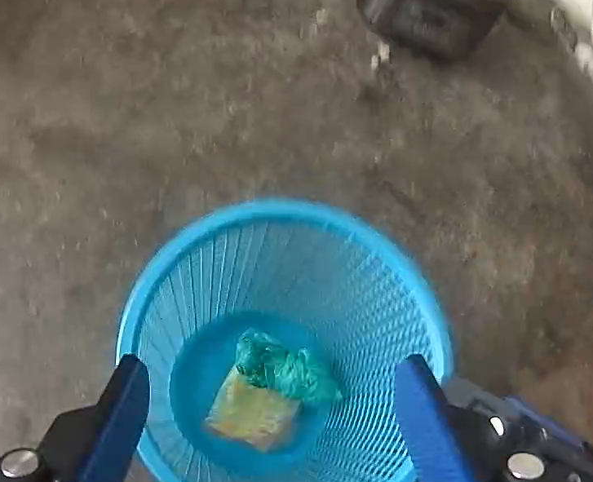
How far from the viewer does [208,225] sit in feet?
1.247

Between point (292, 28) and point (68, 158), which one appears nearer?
point (68, 158)

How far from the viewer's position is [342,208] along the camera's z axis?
66.9cm

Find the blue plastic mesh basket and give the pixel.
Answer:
(184, 292)

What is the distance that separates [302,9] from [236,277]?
1.860 feet

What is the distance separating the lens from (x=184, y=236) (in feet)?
1.223

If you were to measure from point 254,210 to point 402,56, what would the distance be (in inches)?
22.13

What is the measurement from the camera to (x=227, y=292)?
46.4 centimetres

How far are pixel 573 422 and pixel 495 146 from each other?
466 millimetres

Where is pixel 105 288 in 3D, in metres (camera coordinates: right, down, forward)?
(-0.220, 0.055, 0.549)

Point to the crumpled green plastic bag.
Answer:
(285, 364)

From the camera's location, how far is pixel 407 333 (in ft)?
1.379

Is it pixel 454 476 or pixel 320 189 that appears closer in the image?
pixel 454 476

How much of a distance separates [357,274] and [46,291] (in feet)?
1.168

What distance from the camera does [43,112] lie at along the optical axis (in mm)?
610

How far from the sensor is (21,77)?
24.48 inches

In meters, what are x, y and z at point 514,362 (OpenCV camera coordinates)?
(0.311, 0.171, 0.652)

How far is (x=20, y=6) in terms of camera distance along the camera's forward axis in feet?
2.198

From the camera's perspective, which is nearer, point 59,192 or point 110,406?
point 110,406
